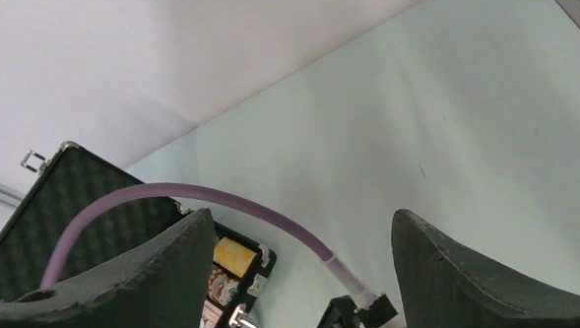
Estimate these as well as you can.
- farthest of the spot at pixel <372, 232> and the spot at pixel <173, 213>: spot at pixel <173, 213>
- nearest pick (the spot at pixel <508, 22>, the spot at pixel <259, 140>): spot at pixel <508, 22>
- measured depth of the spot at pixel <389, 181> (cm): 56.3
